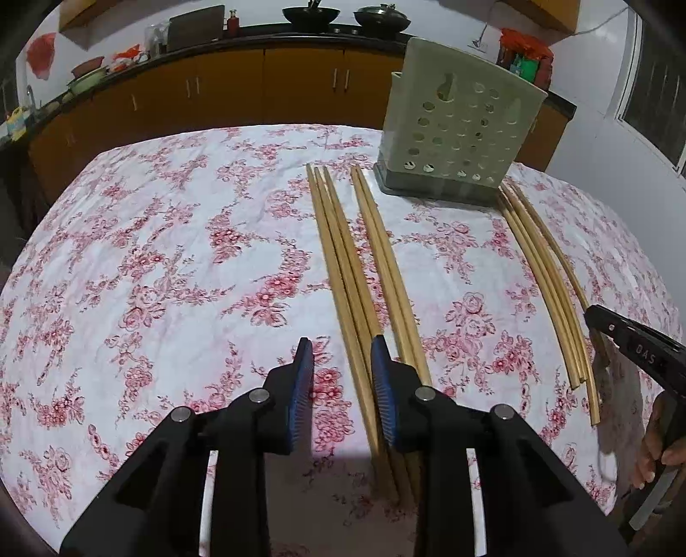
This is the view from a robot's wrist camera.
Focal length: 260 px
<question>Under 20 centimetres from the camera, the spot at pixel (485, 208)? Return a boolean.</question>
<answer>false</answer>
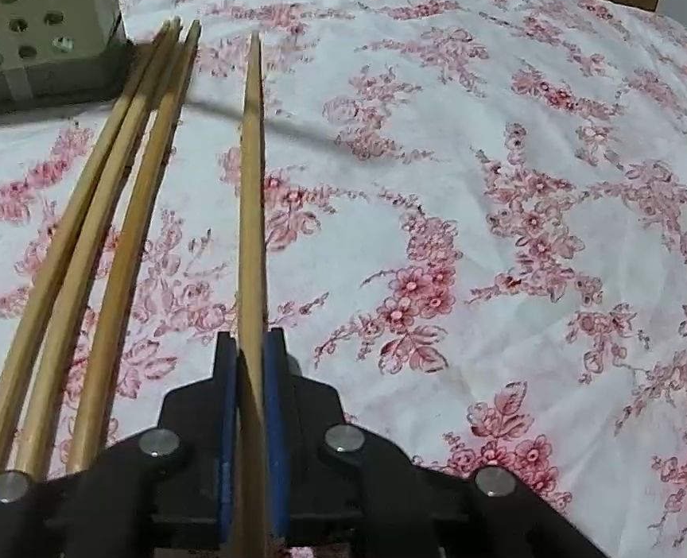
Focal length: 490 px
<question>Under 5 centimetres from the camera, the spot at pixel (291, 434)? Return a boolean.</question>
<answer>false</answer>
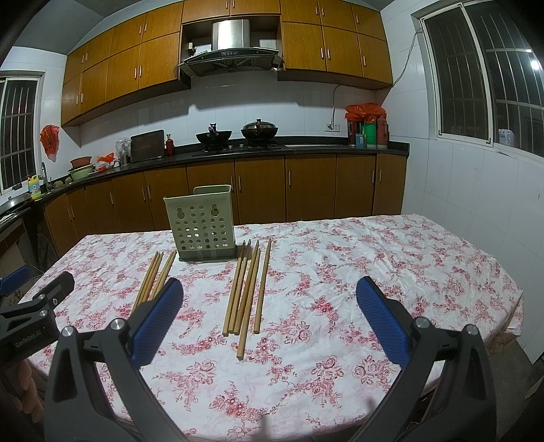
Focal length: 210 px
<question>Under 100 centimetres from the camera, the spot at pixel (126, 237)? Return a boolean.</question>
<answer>true</answer>
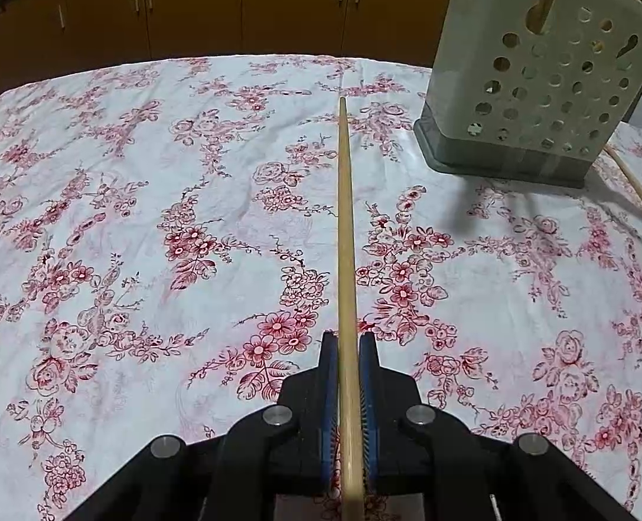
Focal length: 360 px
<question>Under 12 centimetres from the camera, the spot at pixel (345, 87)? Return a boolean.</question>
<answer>false</answer>
